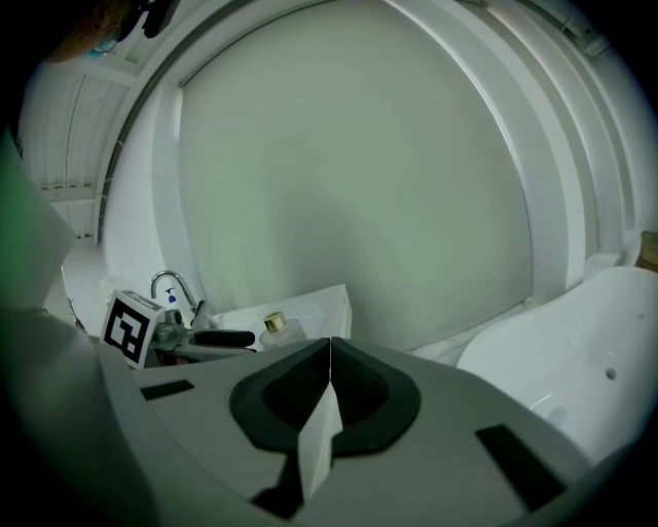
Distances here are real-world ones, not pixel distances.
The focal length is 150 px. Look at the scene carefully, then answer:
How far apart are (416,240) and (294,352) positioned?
0.518 metres

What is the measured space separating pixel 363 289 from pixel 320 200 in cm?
34.7

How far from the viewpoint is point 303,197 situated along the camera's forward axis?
51.5cm

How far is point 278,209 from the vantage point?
1.771ft

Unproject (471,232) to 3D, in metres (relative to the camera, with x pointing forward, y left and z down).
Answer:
(0.431, -0.497, -0.107)

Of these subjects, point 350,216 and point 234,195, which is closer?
point 350,216

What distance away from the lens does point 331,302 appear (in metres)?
0.387

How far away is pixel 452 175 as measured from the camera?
0.408 metres

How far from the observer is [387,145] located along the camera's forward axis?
0.432 metres

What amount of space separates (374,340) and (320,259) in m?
0.385

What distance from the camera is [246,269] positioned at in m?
0.615

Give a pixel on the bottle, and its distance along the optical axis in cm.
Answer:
(276,327), 20.5 cm

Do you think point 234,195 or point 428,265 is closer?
point 428,265

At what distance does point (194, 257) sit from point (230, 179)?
0.455 metres

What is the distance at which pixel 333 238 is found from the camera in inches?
20.68

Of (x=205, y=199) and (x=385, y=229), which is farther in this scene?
(x=205, y=199)

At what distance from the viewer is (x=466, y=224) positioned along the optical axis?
1.413 feet

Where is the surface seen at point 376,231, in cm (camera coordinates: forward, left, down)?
(49.5, -15.4, -10.3)
